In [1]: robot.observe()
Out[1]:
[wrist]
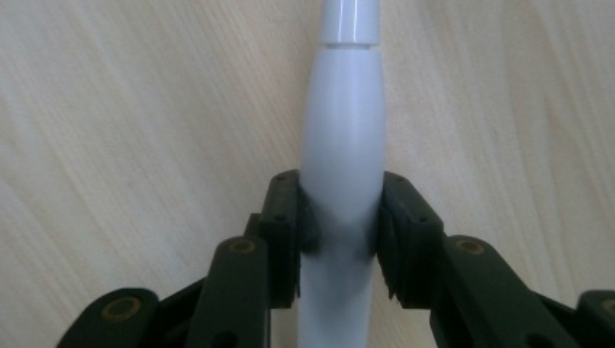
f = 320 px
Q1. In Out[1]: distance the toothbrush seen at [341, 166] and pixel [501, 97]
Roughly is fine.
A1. 87 millimetres

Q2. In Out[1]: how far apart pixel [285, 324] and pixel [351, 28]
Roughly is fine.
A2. 115 millimetres

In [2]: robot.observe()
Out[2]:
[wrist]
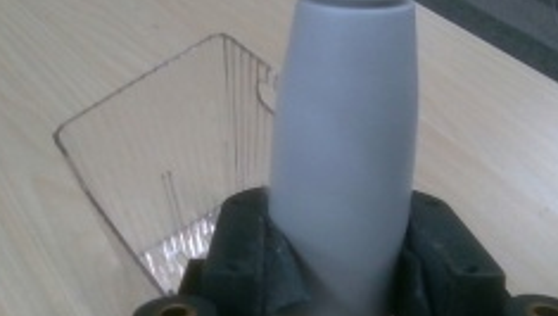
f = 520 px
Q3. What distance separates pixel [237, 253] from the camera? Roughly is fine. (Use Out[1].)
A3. 66 millimetres

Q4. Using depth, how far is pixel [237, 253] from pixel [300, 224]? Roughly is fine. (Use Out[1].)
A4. 24 millimetres

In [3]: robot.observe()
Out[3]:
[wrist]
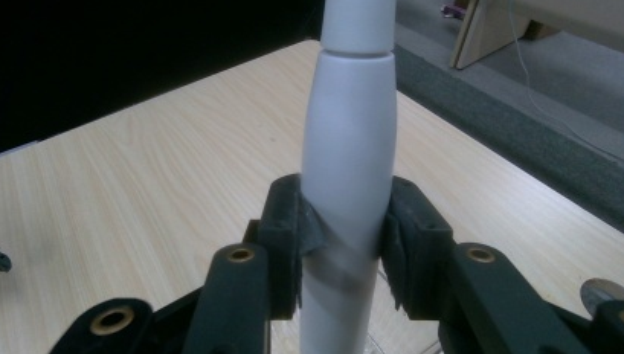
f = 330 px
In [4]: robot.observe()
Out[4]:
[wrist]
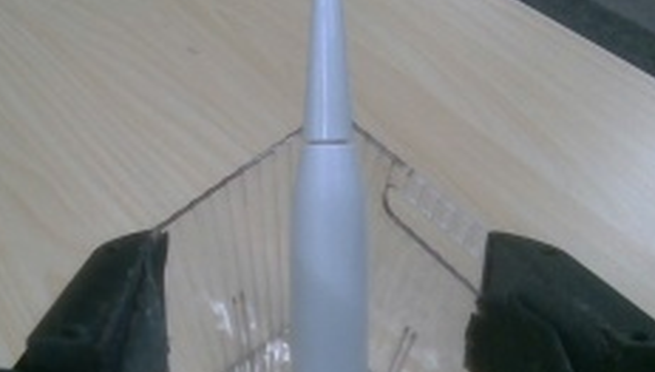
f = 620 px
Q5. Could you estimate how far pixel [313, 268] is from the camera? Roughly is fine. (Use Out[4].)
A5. 177 millimetres

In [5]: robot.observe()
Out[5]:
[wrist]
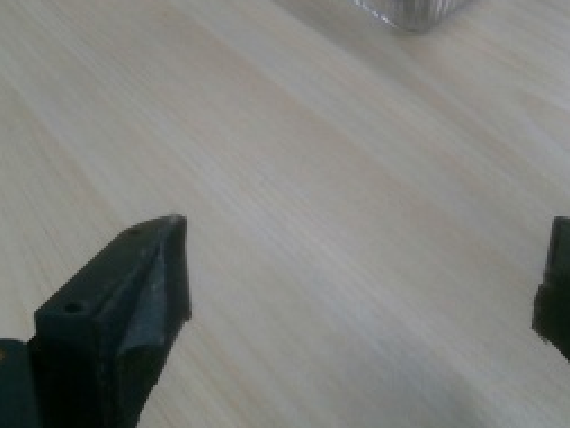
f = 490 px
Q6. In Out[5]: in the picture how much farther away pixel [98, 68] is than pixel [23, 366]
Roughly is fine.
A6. 153 millimetres

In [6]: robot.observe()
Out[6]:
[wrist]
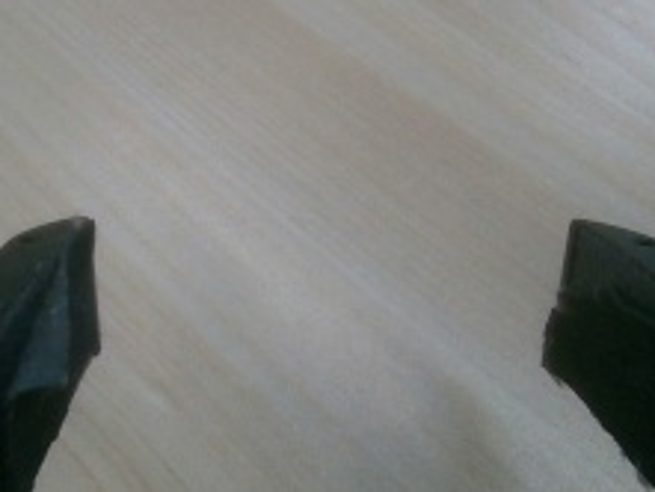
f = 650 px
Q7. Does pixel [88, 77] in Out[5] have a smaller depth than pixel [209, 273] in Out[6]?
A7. No

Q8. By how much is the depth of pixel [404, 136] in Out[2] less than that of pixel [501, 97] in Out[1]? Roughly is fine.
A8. 45 millimetres

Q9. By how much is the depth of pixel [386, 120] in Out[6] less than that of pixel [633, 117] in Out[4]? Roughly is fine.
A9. 215 millimetres

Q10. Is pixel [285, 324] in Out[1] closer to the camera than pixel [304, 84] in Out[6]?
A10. Yes

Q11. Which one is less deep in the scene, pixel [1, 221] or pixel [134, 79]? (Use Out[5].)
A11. Pixel [1, 221]

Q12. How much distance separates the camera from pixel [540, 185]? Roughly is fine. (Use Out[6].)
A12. 159 millimetres

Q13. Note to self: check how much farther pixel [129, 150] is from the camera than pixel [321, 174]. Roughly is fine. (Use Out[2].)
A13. 166 millimetres

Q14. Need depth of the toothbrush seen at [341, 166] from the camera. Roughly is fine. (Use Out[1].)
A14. 81 millimetres

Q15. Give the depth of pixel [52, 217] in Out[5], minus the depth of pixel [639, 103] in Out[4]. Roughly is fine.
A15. -211 millimetres

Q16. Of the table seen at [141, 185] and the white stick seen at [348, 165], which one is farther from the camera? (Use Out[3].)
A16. The table

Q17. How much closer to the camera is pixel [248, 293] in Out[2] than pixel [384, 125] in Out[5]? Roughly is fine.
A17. 114 millimetres

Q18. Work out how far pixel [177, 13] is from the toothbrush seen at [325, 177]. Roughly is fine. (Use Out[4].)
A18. 285 millimetres

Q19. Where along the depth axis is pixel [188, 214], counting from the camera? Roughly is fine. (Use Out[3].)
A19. 358 millimetres

